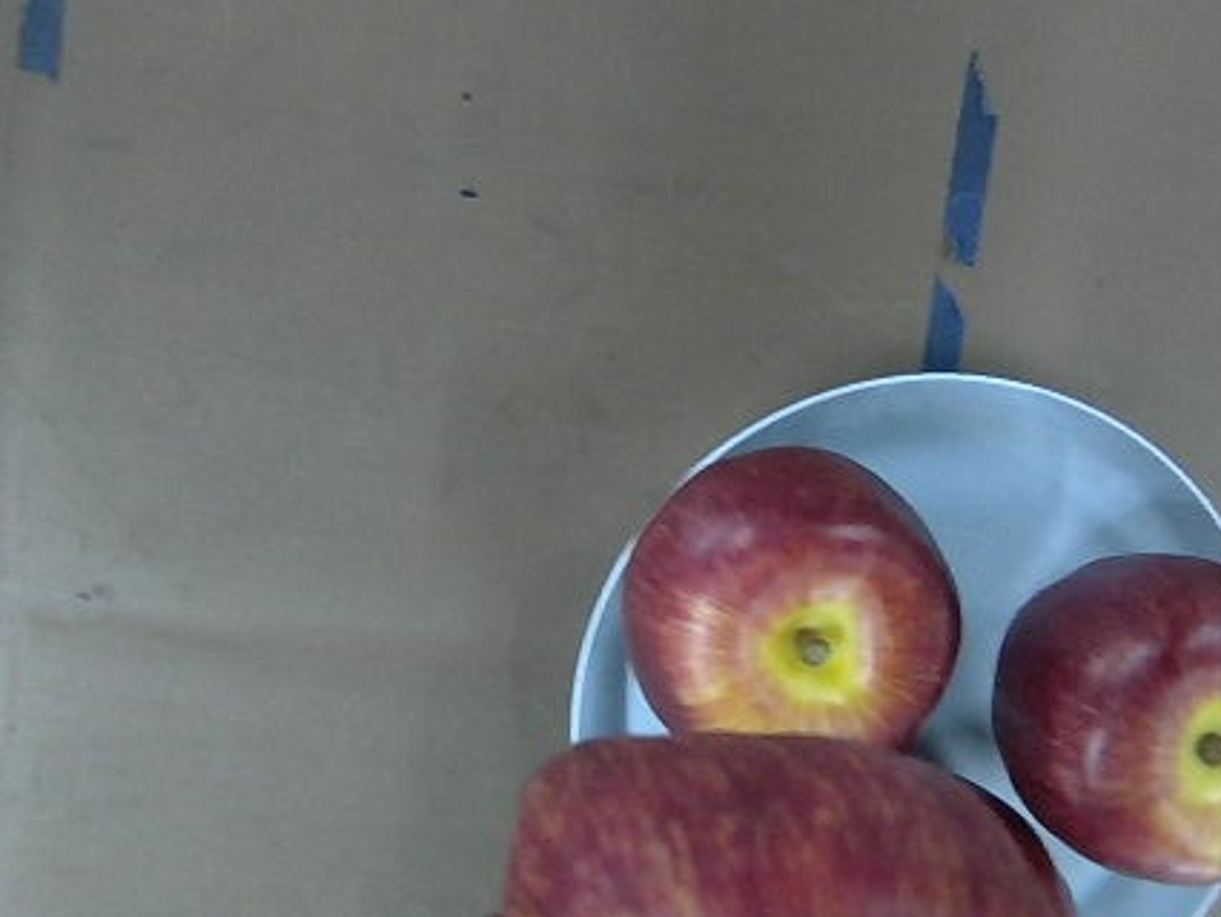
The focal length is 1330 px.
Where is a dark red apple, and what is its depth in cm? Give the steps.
Pixel: (789, 597)
Endpoints: (623, 581), (958, 604)
Apparent size = √((958 − 623)² + (604 − 581)²) = 336 px
True size ≈ 7.3 cm
Depth = focal length × true size / apparent size = 1330 × 7.3 / 336 = 28.9 cm
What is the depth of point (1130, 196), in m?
0.343
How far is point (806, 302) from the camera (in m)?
0.341
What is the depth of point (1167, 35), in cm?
33.8
